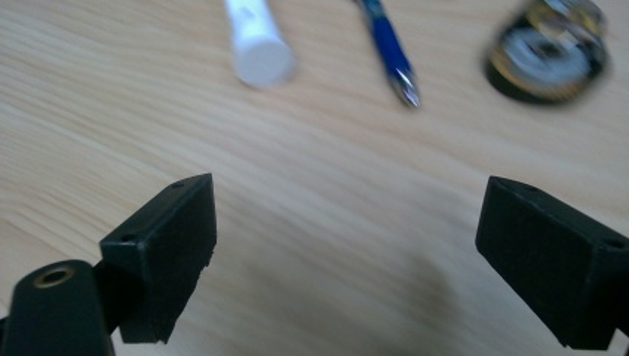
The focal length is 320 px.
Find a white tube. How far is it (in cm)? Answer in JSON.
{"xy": [263, 54], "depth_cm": 14.5}
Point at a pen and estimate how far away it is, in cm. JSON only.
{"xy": [396, 63], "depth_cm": 15.1}
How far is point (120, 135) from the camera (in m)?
0.146
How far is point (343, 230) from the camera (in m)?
0.121
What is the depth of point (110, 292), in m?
0.061
